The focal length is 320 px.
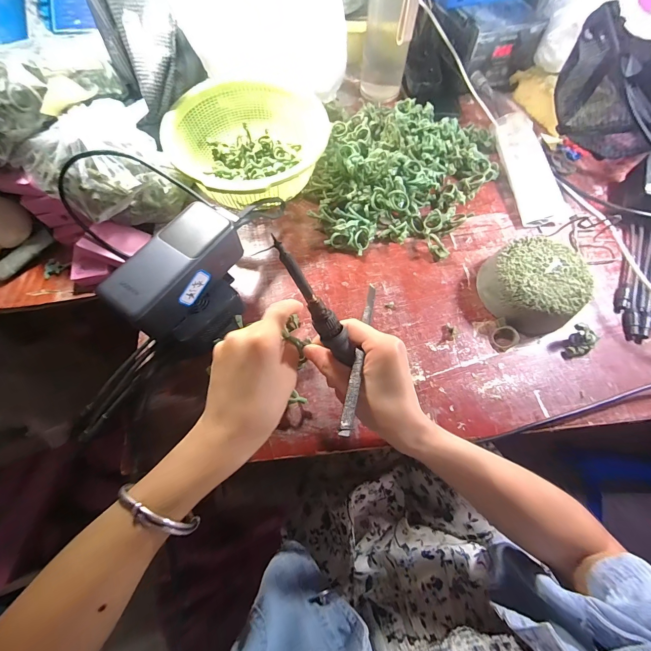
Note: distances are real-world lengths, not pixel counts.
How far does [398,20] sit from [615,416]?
0.551 meters

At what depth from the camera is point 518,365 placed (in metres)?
0.357

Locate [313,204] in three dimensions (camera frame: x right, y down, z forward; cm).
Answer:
(-1.7, -16.7, 44.3)

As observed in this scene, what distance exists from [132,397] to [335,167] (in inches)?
14.84

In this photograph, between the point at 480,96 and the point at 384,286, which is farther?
the point at 480,96

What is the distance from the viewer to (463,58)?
1.637ft

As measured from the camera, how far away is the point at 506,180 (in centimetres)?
46.2

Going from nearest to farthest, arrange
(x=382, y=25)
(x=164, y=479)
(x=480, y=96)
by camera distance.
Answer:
1. (x=164, y=479)
2. (x=382, y=25)
3. (x=480, y=96)

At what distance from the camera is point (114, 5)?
1.207ft

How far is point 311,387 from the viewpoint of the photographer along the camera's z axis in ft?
1.132

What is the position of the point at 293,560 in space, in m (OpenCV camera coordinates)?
(-0.032, 0.239, 0.327)

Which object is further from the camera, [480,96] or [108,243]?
[480,96]

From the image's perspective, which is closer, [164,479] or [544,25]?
[164,479]

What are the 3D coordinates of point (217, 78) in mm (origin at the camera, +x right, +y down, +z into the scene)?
(-161, -369, 480)

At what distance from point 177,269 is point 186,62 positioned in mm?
320

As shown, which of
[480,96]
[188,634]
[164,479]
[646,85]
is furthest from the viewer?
[188,634]

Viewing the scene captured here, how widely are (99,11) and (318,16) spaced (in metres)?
0.272

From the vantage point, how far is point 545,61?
47.9 centimetres

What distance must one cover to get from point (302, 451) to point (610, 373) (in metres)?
0.347

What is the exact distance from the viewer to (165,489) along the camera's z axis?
0.212 metres

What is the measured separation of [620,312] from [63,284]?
692mm

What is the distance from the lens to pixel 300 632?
10.19 inches

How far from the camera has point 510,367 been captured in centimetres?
35.5
